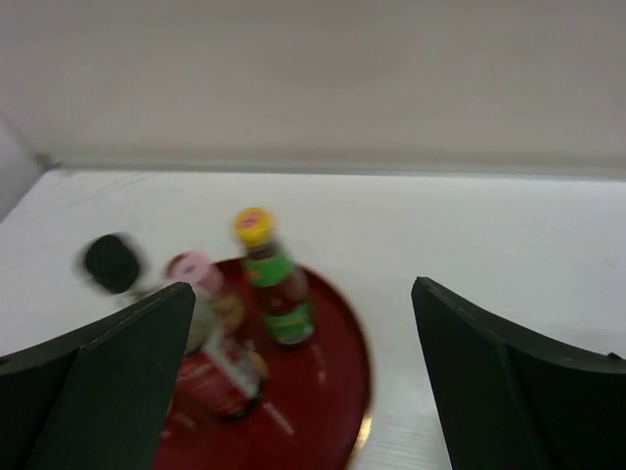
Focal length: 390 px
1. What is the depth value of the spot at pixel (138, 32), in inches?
20 inches
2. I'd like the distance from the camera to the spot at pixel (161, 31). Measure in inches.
20 inches
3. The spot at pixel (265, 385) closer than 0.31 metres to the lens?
Nope
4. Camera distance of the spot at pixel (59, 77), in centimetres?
60 centimetres
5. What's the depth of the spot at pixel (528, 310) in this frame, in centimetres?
42 centimetres
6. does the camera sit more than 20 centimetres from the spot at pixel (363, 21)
Yep
